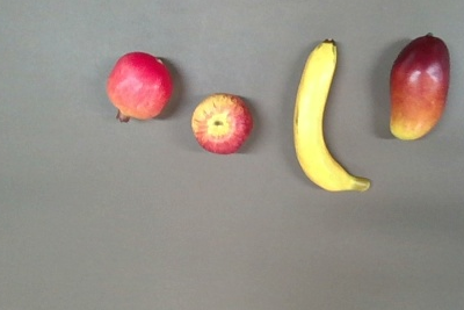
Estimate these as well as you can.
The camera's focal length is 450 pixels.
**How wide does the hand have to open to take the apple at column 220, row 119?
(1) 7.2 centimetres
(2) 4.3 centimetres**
(1)

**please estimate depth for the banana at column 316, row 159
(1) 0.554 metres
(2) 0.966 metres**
(1)

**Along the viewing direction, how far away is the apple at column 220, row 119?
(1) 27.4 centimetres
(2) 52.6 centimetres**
(2)

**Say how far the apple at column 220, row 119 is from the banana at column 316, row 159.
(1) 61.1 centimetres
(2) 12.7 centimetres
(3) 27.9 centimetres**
(2)

